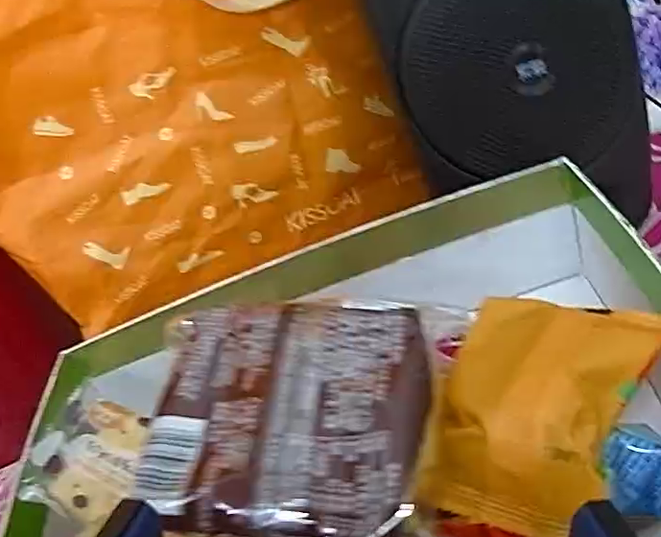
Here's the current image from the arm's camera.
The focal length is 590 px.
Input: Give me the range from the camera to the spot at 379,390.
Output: 15.0cm
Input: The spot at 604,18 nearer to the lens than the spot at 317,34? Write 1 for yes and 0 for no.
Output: 1
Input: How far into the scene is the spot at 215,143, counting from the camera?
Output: 33.9cm
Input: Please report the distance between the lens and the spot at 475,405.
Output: 15.6cm
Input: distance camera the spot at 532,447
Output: 14.4cm
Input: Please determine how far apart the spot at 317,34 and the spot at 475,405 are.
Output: 25.2cm
